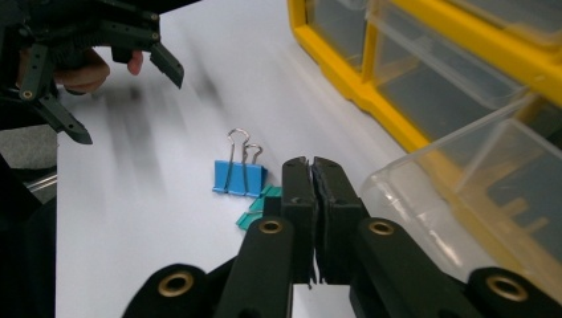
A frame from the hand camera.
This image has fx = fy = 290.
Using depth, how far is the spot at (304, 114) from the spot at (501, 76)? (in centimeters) Approximately 17.2 cm.
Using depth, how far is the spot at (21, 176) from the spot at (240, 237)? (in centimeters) Approximately 152.9 cm.
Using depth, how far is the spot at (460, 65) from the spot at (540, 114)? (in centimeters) Approximately 4.3 cm.
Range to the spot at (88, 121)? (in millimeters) Approximately 325 mm.
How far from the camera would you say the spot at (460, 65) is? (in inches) Approximately 6.0 in.
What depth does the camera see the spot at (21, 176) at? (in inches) Approximately 49.9 in.
